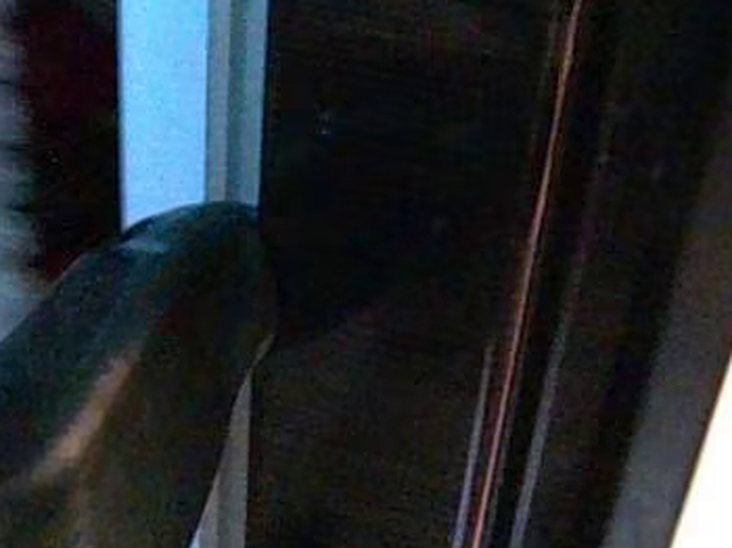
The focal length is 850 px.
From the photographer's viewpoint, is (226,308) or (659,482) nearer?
(226,308)

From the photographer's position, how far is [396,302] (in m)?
0.10

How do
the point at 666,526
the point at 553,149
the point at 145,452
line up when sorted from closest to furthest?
the point at 145,452 < the point at 553,149 < the point at 666,526

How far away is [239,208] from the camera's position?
0.09 meters

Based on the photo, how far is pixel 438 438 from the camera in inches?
4.42

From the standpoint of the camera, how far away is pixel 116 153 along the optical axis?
0.352 ft

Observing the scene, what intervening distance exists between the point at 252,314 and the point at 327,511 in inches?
1.61

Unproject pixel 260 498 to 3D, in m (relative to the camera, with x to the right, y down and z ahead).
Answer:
(-0.014, 0.029, 0.119)

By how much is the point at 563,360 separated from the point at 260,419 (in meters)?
0.04

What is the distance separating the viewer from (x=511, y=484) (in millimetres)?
117

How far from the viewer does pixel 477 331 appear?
104 millimetres

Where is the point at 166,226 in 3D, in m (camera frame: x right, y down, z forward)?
(-0.019, -0.005, 0.085)

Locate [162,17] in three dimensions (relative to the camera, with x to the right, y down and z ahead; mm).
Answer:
(-22, -27, 92)

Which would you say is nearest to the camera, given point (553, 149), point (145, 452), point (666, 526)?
point (145, 452)

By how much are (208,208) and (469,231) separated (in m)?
0.03

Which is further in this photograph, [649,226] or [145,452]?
[649,226]

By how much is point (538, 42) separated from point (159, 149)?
4.4 centimetres

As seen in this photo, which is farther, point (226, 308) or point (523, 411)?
point (523, 411)

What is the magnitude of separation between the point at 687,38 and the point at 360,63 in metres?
0.04

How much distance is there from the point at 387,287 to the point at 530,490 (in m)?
0.04

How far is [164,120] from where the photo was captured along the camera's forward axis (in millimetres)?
98

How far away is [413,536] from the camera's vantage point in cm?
12.1

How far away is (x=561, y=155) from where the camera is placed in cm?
9.2
